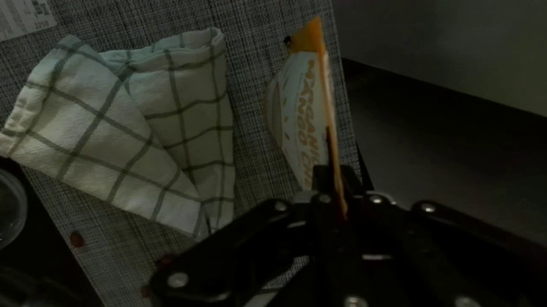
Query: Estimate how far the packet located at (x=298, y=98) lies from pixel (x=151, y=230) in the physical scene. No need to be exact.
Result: 26 cm.
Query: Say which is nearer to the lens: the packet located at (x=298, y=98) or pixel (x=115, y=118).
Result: The packet located at (x=298, y=98).
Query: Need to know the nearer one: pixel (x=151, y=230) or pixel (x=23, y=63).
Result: Pixel (x=23, y=63).
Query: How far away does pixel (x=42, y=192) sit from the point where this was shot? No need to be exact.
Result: 33 cm.
